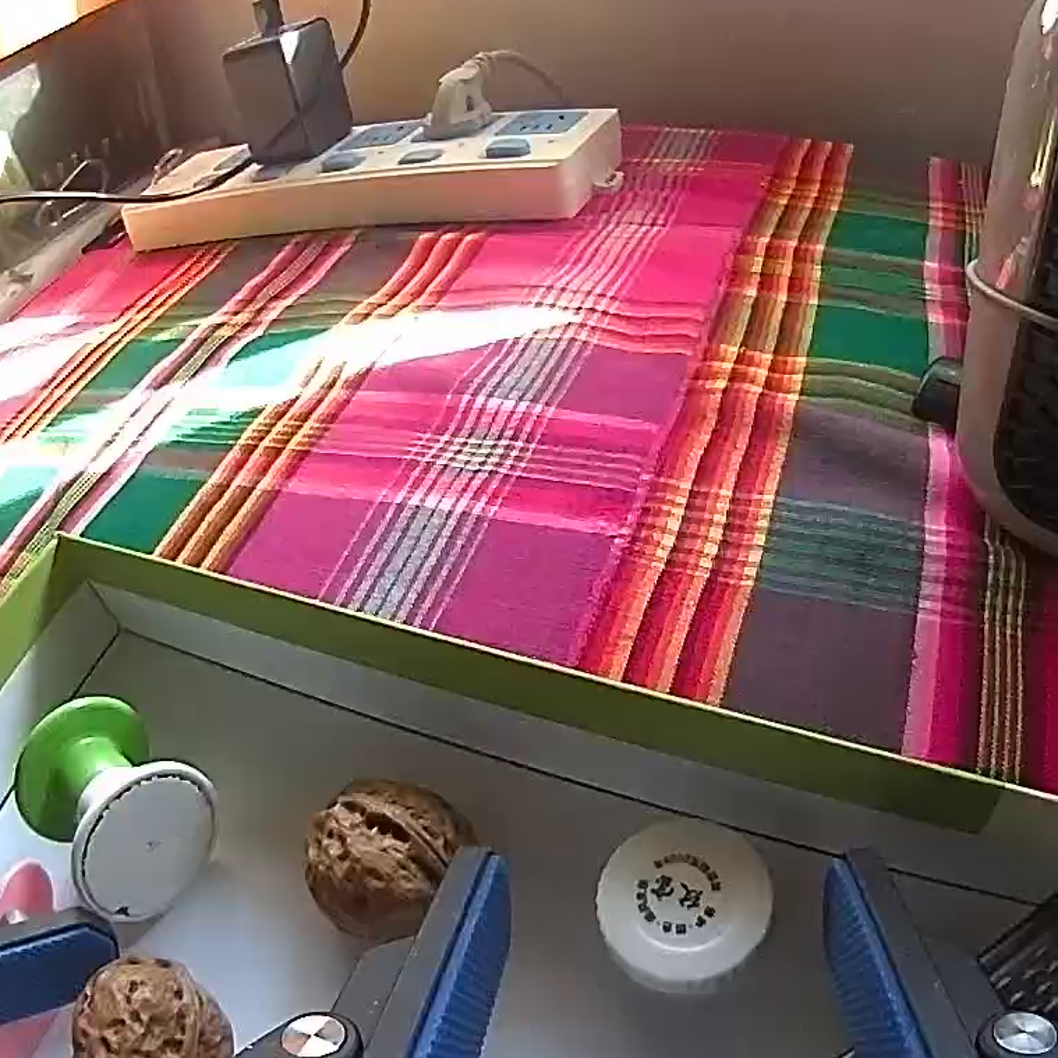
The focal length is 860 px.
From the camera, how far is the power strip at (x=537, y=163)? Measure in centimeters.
28.9 cm.
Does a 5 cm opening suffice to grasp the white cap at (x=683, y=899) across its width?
Yes.
